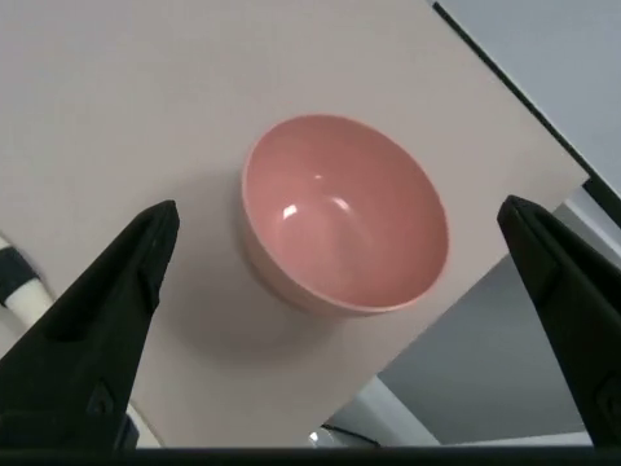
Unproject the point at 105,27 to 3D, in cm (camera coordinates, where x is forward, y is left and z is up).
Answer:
(39.3, 19.0, 18.9)

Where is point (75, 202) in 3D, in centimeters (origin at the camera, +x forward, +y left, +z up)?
(30.0, 16.6, 2.1)

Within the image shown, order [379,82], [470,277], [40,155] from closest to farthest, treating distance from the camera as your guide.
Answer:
[40,155] → [470,277] → [379,82]

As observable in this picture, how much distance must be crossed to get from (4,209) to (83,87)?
0.418 ft

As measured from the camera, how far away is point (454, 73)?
0.58m

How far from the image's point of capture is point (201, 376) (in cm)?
27.2

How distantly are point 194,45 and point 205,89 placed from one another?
0.06 m

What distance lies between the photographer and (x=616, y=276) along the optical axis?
3.74 inches

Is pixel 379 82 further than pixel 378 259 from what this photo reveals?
Yes

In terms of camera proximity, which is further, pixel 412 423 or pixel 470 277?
pixel 412 423

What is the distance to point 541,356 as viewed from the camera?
0.70 m

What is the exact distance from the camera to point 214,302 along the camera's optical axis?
299 mm

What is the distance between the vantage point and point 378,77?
1.676ft

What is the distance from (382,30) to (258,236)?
17.36 inches

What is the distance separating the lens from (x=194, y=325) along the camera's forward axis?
0.29m

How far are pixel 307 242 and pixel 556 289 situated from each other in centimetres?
25.3

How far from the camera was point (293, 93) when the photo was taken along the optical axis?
1.446 feet

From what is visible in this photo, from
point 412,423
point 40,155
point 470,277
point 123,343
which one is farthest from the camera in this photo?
point 412,423

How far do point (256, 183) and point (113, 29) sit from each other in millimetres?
226

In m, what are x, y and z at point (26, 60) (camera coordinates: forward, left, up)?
(0.345, 0.231, 0.140)

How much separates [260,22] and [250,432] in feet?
1.39

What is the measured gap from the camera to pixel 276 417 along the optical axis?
27.5cm

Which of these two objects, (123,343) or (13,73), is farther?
(13,73)
